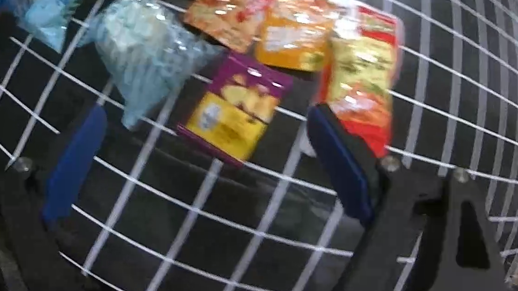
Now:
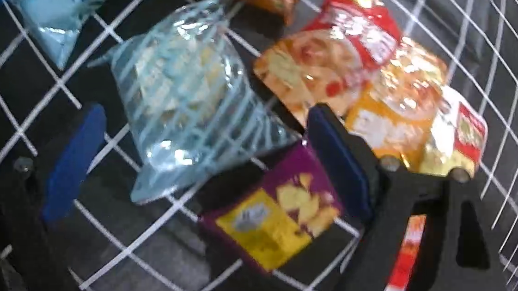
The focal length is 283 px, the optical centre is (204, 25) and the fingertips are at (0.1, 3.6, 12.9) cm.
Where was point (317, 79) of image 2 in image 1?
[227, 12]
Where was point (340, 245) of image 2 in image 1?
[293, 130]
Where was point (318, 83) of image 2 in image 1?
[228, 15]
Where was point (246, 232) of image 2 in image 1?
[211, 129]
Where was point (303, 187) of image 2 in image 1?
[240, 84]
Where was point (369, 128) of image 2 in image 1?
[278, 36]
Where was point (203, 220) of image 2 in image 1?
[176, 129]
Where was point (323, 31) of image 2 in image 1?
out of view
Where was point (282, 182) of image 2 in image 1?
[222, 84]
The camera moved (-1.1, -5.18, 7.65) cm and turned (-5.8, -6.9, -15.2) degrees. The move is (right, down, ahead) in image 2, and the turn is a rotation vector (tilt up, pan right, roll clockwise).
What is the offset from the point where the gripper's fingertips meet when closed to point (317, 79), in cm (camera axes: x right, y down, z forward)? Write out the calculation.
In image 1: (227, 12)
Lens distortion: small
With the camera's turn undone = (227, 12) rotated by (5.8, 6.9, 15.2) degrees = (268, -6)
Shift in y = -6 − 79 = -85 px
Pixels from centre = -6 − 25 = -31 px
Depth = (focal length × move down − pixels from centre × move ahead) / shift = (283 × (-5.18) − (-31) × 7.65) / (-85) = (-1465.94 − (-237.15)) / (-85) = -1228.79 / (-85) = 14.5 cm
Right of the camera ≈ 6.2 cm
Down from the camera ≈ 2.9 cm
Offset = (right, down, depth) − fingertips = (6.2, 2.9, 14.5) − (0.1, 3.6, 12.9) = (6.1, -0.7, 1.6) cm
Would the fingertips close on that exact spot? no
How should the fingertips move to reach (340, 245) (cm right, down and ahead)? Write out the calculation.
In image 1: (293, 130)
Lens distortion: too large to triangulate
Depth ≈ 11.6 cm
Right of the camera ≈ 8.2 cm
Down from the camera ≈ 13.2 cm
Offset = (right, down, depth) − fingertips = (8.2, 13.2, 11.6) − (0.1, 3.6, 12.9) = (8.1, 9.6, -1.3) cm
Would the fingertips close on that exact spot? no
